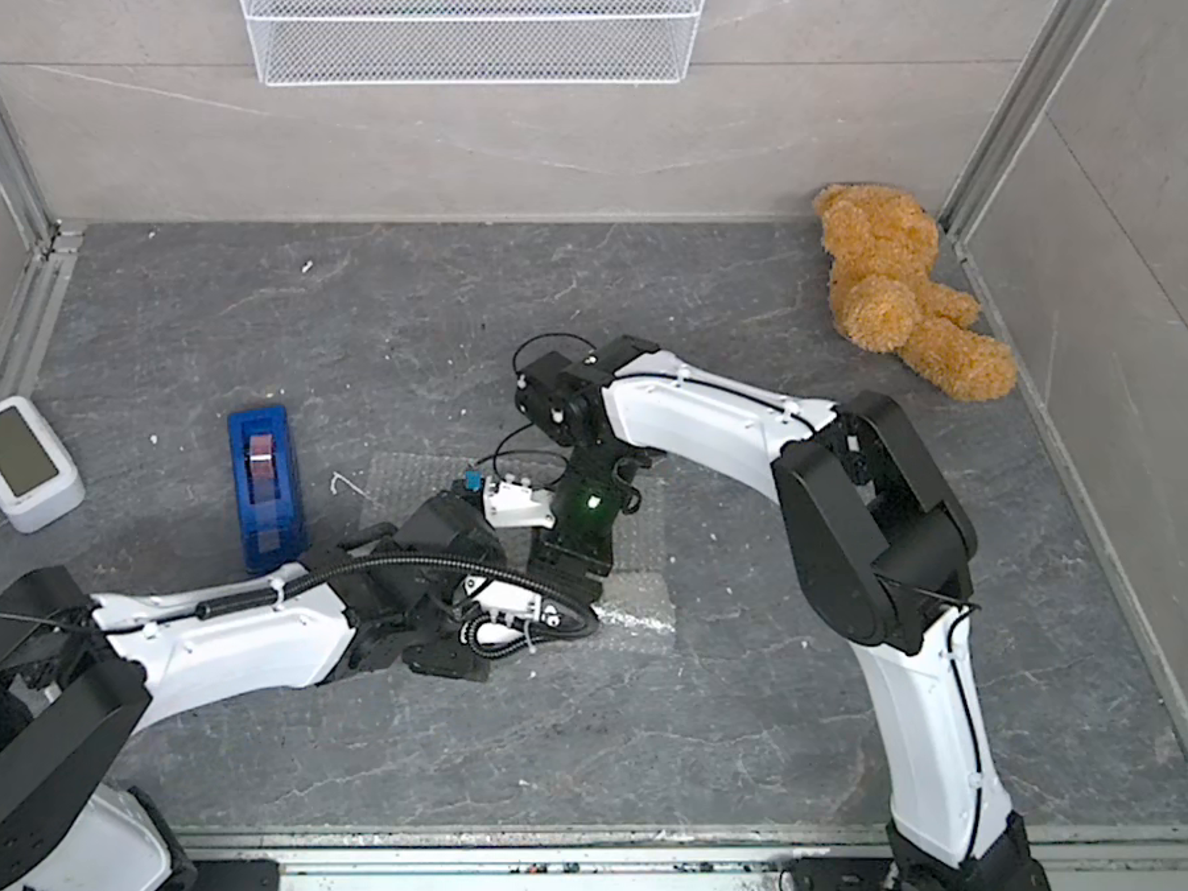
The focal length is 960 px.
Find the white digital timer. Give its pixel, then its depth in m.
(21, 458), 0.966 m
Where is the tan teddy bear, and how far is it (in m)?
(873, 281), 0.967 m
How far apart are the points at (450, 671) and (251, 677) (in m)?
0.26
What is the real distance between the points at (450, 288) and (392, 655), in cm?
57.2
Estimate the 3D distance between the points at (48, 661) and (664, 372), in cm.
44.0
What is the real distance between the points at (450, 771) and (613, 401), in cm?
36.1
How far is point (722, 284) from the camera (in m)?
1.18
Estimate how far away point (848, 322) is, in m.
0.99
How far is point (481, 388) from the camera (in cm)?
107.7
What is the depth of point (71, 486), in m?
0.95
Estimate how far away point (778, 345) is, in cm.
111.6
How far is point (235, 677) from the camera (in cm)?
54.3
